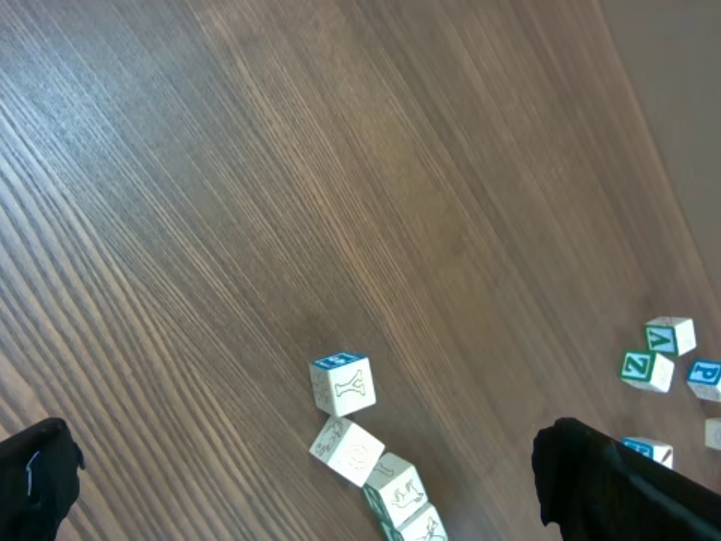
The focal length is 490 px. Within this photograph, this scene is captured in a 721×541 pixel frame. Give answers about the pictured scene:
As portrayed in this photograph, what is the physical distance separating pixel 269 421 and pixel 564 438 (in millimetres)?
238

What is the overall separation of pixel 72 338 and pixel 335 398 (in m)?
0.153

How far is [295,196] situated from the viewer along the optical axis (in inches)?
12.49

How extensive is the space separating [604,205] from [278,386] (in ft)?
1.180

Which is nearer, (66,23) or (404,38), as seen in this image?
(66,23)

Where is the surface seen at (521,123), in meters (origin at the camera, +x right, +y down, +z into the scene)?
(0.136, -0.125, 0.430)

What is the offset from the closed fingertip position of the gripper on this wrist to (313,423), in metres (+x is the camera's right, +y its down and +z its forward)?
(-0.021, 0.066, 0.224)

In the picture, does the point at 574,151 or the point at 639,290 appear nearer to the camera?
the point at 574,151

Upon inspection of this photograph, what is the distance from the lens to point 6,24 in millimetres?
235

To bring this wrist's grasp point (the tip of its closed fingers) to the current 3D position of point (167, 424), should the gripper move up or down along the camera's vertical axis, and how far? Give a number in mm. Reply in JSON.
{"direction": "down", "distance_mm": 55}

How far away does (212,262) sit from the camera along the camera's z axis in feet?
0.944

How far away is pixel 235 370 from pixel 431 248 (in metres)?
0.172

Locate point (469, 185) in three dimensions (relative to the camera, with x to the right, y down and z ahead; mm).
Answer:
(85, -67, 396)

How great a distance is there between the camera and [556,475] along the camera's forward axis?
9.8 cm

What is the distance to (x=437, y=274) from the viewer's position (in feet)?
1.236

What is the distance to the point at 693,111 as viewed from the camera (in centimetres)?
49.0

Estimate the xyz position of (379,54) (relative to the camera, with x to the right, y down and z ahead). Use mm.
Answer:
(13, -156, 356)

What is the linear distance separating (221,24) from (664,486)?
316 mm

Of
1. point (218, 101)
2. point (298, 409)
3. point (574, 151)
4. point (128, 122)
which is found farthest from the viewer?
point (574, 151)

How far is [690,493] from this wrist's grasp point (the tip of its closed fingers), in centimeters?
6.0

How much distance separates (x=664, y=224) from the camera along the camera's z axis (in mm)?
535

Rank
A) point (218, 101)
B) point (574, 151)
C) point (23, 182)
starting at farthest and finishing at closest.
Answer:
point (574, 151) > point (218, 101) > point (23, 182)

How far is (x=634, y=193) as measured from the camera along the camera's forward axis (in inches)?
20.05

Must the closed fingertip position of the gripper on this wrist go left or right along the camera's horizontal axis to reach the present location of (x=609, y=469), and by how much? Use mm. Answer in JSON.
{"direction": "right", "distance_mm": 50}

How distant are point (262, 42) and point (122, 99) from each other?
98 mm

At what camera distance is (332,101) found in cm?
33.4

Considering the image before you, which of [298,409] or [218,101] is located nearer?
[218,101]
